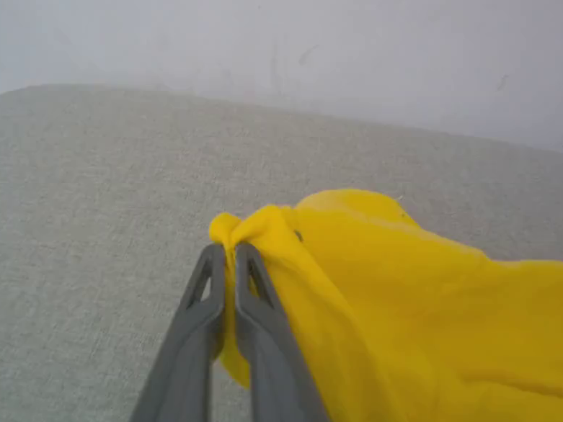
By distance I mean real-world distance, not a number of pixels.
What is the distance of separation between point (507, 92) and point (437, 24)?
0.416 feet

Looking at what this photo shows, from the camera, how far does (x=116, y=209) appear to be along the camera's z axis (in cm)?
21.5

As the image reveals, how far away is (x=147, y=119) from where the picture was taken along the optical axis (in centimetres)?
29.4

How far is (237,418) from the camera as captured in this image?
14.5 centimetres

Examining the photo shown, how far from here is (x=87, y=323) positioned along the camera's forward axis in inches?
6.45

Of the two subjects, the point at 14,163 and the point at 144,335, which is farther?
the point at 14,163

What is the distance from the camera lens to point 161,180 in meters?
0.237

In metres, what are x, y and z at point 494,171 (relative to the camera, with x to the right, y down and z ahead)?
(0.167, -0.031, 0.296)

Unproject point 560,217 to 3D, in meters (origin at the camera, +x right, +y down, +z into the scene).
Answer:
(0.192, 0.004, 0.262)

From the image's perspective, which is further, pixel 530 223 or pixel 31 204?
pixel 530 223

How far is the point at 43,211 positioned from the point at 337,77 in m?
0.363

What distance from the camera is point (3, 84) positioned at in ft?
1.618

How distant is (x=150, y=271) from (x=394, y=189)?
0.171 meters

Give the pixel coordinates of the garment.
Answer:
[431, 328]

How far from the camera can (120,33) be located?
16.60 inches

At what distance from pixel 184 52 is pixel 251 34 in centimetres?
9.1

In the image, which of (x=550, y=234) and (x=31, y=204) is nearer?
(x=31, y=204)

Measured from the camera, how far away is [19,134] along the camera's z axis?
266 millimetres
